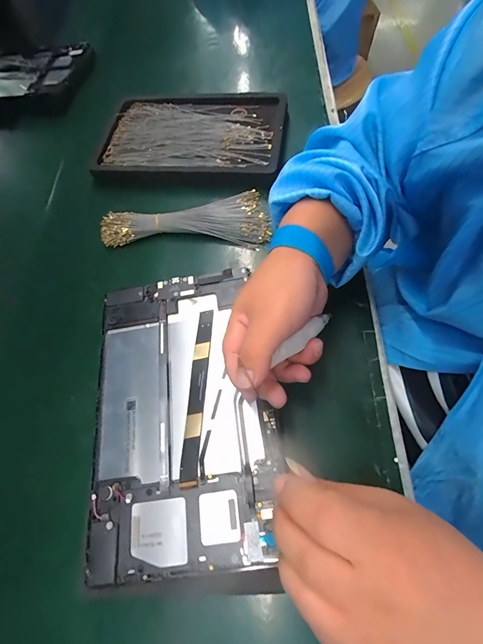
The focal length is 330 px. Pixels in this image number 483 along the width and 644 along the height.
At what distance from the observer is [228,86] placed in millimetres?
1368

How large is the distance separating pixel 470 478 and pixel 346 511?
164 mm

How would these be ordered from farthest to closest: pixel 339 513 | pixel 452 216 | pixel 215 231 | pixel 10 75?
pixel 10 75
pixel 215 231
pixel 452 216
pixel 339 513

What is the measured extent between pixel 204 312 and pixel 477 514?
0.276 m

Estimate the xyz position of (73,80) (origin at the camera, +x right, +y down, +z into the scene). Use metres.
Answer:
(-0.278, -0.400, 0.538)

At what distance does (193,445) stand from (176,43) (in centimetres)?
130.2

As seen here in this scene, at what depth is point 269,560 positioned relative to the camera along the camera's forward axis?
21.7cm

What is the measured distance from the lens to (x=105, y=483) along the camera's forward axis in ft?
0.826

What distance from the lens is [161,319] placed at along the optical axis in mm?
309

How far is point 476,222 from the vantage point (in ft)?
0.635

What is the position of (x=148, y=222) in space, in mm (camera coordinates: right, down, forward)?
(-108, -115, 375)

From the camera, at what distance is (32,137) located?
0.554 metres

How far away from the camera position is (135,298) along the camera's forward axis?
320 millimetres

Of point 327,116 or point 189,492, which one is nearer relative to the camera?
point 189,492

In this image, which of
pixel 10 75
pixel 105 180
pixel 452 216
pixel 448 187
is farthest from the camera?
pixel 10 75

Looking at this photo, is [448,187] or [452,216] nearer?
[448,187]

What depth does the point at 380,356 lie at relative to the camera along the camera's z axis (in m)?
0.295

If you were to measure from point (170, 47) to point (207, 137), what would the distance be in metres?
0.912

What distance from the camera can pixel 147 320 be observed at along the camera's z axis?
12.21 inches

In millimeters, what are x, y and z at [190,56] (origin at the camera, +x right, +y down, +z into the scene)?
(-179, -938, 1149)

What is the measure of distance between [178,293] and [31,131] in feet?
1.551

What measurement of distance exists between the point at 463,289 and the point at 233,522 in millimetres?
227
